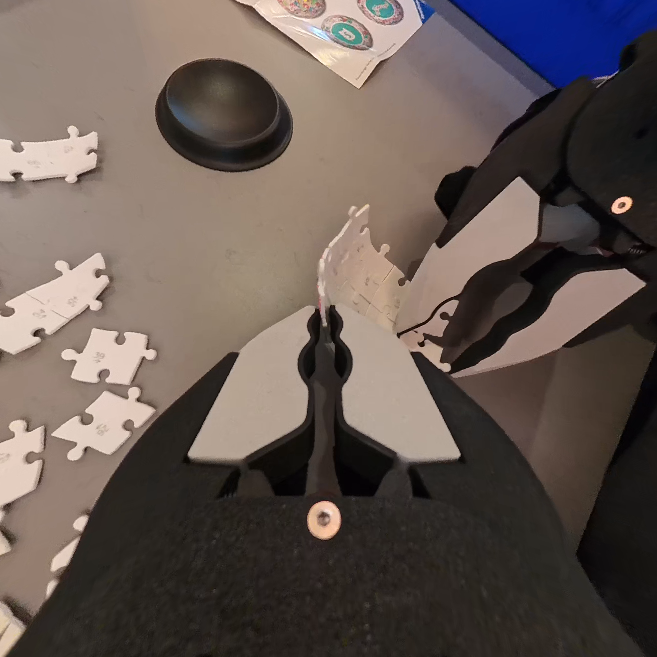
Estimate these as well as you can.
<question>Out of point (79, 94) and point (520, 481), which one is the farther away?</question>
<answer>point (79, 94)</answer>
<question>How far from the camera would you say point (219, 600) is in inches? Leave out the unit.</question>
<answer>1.6</answer>
<question>the depth at point (538, 459) in inches? Leave out the unit.</question>
<answer>6.9</answer>
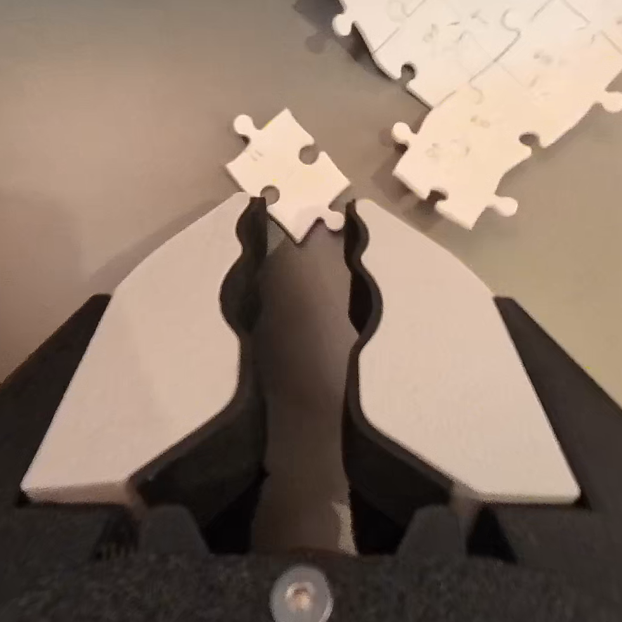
<question>Out of point (199, 80) and point (414, 489), which one is the farther away?</question>
<answer>point (199, 80)</answer>
<question>How far from the camera would you say point (150, 517) is in inches? Leave out the unit.</question>
<answer>2.4</answer>
<question>the depth at point (493, 183) in inches? Leave out the unit.</question>
<answer>5.6</answer>
